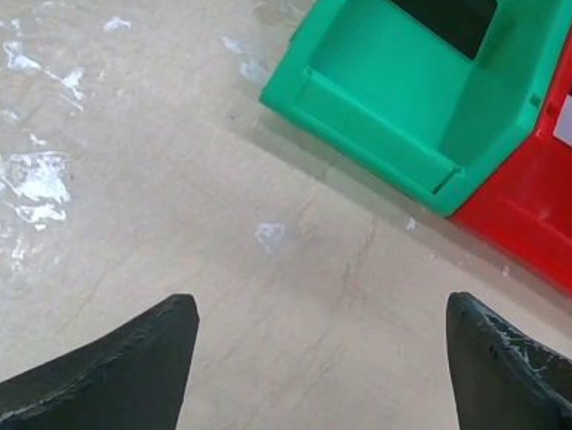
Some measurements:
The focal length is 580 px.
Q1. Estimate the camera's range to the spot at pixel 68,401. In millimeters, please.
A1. The spot at pixel 68,401 sits about 84 millimeters away.

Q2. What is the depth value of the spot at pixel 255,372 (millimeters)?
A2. The spot at pixel 255,372 sits about 293 millimeters away.

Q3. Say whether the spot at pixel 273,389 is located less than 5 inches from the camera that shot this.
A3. No.

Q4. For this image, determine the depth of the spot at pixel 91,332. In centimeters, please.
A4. The depth is 27.5 centimeters.

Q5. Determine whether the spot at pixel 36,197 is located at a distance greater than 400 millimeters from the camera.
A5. No.

